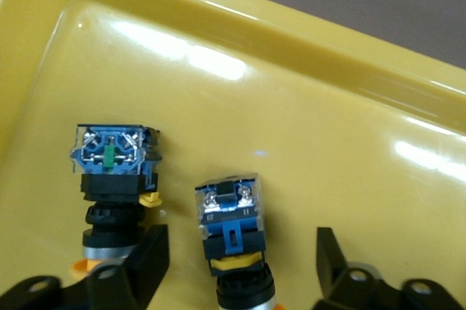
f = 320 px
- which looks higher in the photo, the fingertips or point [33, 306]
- The fingertips are higher in the photo.
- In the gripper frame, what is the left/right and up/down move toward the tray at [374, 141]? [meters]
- Shift 0.074 meters to the right and 0.047 meters up.
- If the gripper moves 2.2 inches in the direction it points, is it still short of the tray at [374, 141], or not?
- no
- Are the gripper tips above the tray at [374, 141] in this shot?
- No.
